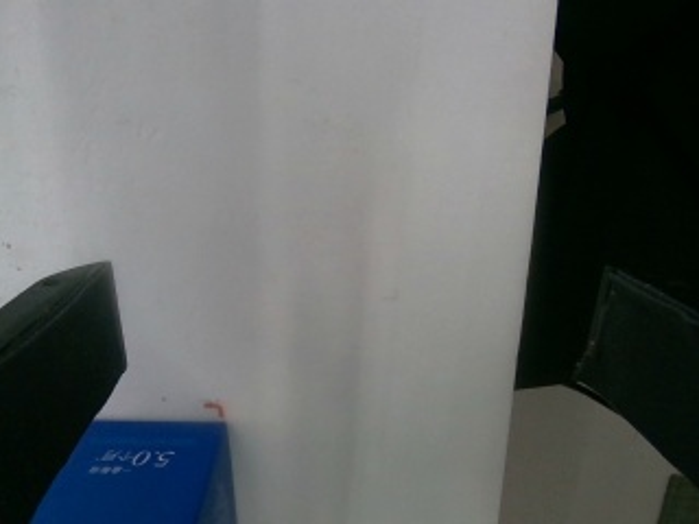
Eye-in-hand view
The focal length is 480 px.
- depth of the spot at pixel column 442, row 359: 22.9cm.
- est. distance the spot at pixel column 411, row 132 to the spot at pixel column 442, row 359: 10.6cm.
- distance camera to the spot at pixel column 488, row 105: 19.9cm.
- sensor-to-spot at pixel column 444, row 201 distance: 20.8cm.
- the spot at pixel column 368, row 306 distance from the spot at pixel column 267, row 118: 9.4cm.
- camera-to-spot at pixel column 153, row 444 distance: 21.0cm.
